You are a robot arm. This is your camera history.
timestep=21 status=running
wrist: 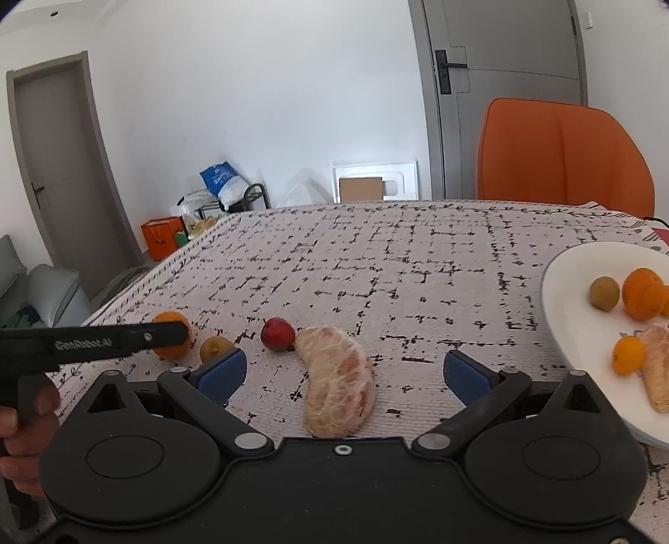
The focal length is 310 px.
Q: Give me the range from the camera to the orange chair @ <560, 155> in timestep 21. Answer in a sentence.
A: The camera sees the orange chair @ <560, 155> in timestep 21 at a depth of 21.2 inches.
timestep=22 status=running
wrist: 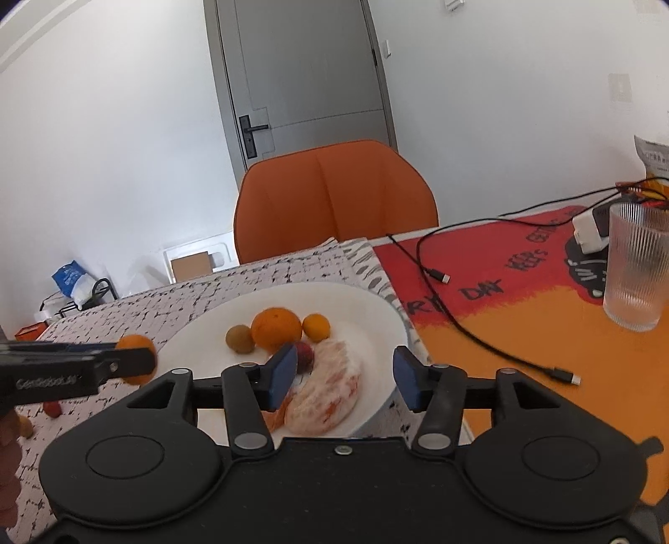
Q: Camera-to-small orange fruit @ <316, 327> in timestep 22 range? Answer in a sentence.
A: Seen from the camera, the small orange fruit @ <316, 327> in timestep 22 lies at a depth of 10.0 inches.
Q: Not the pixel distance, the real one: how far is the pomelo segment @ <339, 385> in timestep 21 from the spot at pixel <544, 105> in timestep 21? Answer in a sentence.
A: The spot at pixel <544, 105> in timestep 21 lies at a distance from the pomelo segment @ <339, 385> in timestep 21 of about 29.6 inches.
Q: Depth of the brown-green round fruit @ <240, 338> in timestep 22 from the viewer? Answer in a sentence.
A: The distance from the camera to the brown-green round fruit @ <240, 338> in timestep 22 comes out to 10.2 inches.
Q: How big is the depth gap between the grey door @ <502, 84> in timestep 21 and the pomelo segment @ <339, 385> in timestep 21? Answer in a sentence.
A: Behind the pomelo segment @ <339, 385> in timestep 21, at a greater camera distance, sits the grey door @ <502, 84> in timestep 21, by 39.3 inches.
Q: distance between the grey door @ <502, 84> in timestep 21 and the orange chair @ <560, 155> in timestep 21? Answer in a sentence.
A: distance from the grey door @ <502, 84> in timestep 21 to the orange chair @ <560, 155> in timestep 21 is roughly 37.7 inches
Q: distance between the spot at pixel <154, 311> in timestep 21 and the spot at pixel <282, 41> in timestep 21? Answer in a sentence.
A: From the spot at pixel <154, 311> in timestep 21 to the spot at pixel <282, 41> in timestep 21 it is 67.5 inches.
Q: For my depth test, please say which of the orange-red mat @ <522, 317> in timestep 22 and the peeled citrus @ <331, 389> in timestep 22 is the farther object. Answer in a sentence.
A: Of the orange-red mat @ <522, 317> in timestep 22 and the peeled citrus @ <331, 389> in timestep 22, the camera is farther from the orange-red mat.
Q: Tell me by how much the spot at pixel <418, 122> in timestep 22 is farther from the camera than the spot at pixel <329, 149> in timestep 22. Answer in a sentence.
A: Subtracting the depth of the spot at pixel <329, 149> in timestep 22 from that of the spot at pixel <418, 122> in timestep 22 gives 19.9 inches.
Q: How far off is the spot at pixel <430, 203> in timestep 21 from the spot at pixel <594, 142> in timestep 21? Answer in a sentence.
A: From the spot at pixel <594, 142> in timestep 21 to the spot at pixel <430, 203> in timestep 21 it is 19.7 inches.
